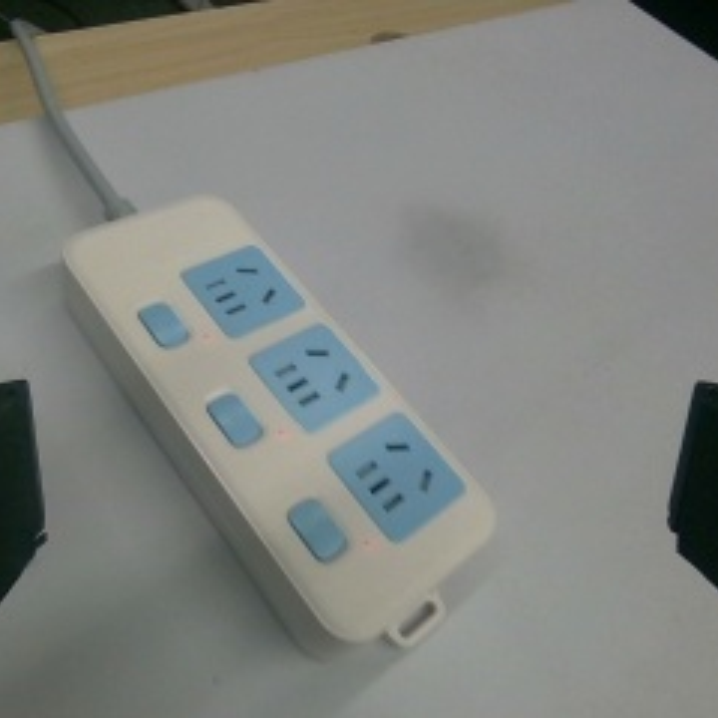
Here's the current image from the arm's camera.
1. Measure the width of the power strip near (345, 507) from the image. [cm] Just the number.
7.2
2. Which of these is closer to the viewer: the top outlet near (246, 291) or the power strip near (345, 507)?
power strip
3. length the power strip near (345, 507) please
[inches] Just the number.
6.9
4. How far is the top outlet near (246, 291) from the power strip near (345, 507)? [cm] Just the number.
8.4
